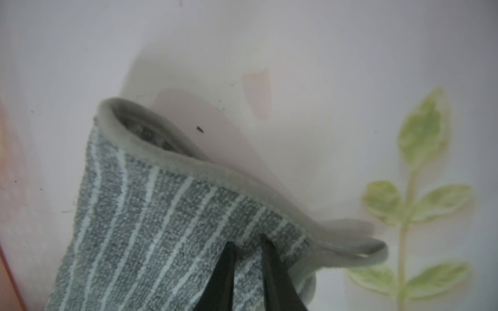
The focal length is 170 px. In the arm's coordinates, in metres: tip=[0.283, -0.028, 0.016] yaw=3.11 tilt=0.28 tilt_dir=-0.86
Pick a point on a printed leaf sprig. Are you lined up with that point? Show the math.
Printed leaf sprig: at (424, 132)
Spot straight below the gripper: (247, 253)
Offset right in the image: about 0.071 m
Offset up in the image: about 0.063 m
Image right, in the arm's axes = (cos(yaw), sin(yaw)) = (cos(3.11), sin(3.11)) = (-1.000, 0.032)
Image up, in the arm's axes = (-sin(yaw), cos(yaw)) = (-0.032, -1.000)
Move = offset right * image right + offset up * image up = 0.071 * (-1.000, 0.032) + 0.063 * (-0.032, -1.000) = (-0.073, -0.061) m
New position = tip + move = (0.283, -0.028) + (-0.073, -0.061) = (0.210, -0.089) m
Distance to move = sqrt((-0.073)^2 + (-0.061)^2) = 0.095 m
Lined up (within 0.02 m)? 0.095 >= 0.02, so no
